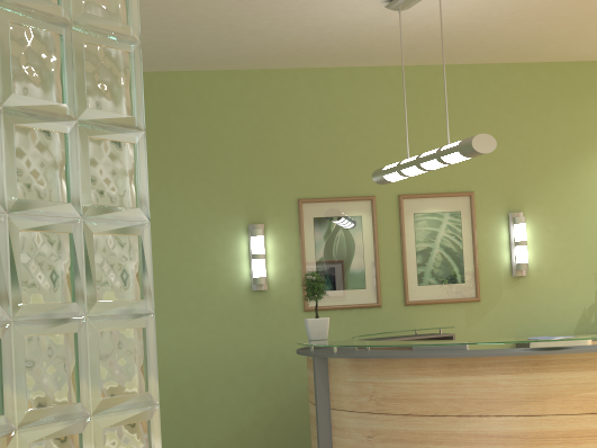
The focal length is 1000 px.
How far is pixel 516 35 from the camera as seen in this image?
8.21 metres

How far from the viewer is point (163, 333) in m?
8.68

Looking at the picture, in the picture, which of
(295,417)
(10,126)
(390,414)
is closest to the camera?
(10,126)

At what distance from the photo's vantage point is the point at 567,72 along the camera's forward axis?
9.22 meters

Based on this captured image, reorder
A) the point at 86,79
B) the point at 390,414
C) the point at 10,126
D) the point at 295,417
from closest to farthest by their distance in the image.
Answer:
1. the point at 10,126
2. the point at 86,79
3. the point at 390,414
4. the point at 295,417

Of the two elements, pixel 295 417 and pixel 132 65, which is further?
pixel 295 417

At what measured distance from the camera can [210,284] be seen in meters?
8.76

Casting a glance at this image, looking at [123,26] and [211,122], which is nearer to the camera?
[123,26]

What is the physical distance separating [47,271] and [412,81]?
740 centimetres

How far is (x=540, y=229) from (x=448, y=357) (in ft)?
12.9

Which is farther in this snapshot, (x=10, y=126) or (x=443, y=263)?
(x=443, y=263)

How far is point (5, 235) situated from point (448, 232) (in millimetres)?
7359

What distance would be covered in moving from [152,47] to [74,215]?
6235mm

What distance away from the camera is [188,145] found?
8836 millimetres

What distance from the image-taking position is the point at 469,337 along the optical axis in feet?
29.3

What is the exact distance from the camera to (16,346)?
6.13 ft

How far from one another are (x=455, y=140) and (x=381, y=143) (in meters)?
0.69

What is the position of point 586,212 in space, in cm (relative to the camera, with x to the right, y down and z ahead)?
(266, -11, 912)

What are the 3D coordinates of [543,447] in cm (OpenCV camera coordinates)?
(132, 120, 526)

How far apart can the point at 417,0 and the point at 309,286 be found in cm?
212

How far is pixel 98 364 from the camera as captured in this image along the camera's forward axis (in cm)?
204

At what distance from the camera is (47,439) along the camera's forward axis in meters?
1.91

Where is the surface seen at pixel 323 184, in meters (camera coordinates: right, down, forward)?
(0.22, -0.35, 8.92)
